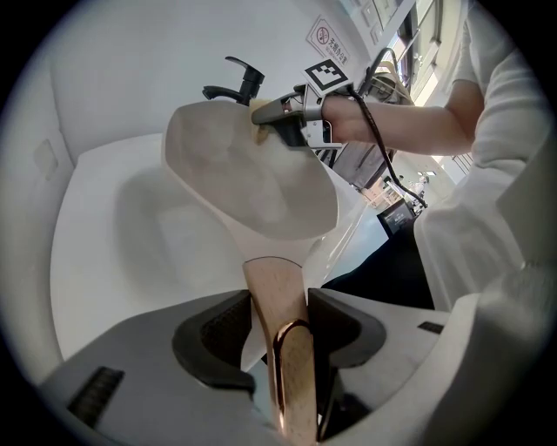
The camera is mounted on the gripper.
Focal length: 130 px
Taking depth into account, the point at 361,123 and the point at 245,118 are 22.9cm apart.
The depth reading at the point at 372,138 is 16.2cm.
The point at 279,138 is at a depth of 26.6cm.
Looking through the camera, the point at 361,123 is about 15.3cm away.
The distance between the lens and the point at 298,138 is 23.6cm.
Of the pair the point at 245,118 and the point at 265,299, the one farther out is the point at 245,118.
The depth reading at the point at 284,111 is 18.8cm.
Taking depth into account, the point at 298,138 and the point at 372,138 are 13.7cm apart.
